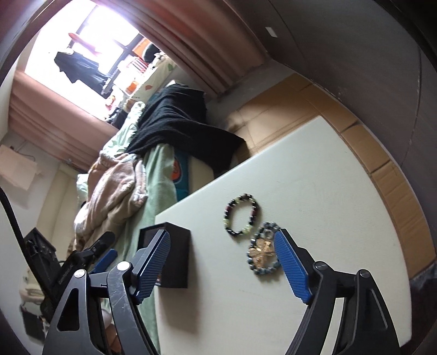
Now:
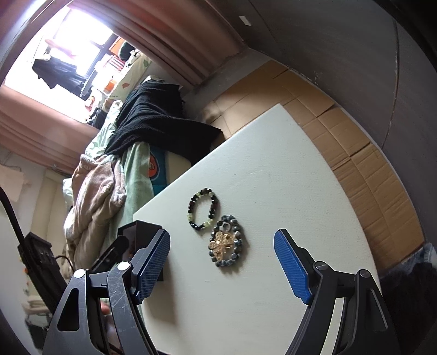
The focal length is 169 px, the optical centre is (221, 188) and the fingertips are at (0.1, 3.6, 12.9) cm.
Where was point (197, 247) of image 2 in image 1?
[232, 254]
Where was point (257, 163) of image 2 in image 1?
[301, 172]
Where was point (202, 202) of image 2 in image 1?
[241, 208]
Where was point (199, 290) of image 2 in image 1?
[231, 299]
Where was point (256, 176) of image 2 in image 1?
[301, 185]
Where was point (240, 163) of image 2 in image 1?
[283, 171]
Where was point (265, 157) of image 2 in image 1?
[309, 166]
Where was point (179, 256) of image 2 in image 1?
[209, 262]
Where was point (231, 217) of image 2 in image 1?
[274, 225]
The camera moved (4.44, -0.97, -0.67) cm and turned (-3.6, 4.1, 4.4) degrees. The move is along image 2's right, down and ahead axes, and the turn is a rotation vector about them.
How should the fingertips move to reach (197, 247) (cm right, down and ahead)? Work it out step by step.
In image 1: (232, 254)
Lens distortion: too large to triangulate
Depth ~ 25.2 cm
Right of the camera ~ -3.7 cm
Down from the camera ~ 9.3 cm
Offset = (right, down, depth) - fingertips = (-3.7, 9.3, 25.2) - (0.1, 3.6, 12.9) = (-3.8, 5.7, 12.3) cm
Between the fingers? no
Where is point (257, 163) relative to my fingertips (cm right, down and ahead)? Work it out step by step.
In image 1: (301, 172)
Lens distortion: too large to triangulate
Depth ~ 23.0 cm
Right of the camera ~ 5.1 cm
Down from the camera ~ -3.4 cm
Offset = (right, down, depth) - fingertips = (5.1, -3.4, 23.0) - (0.1, 3.6, 12.9) = (5.0, -7.0, 10.1) cm
Between the fingers? no
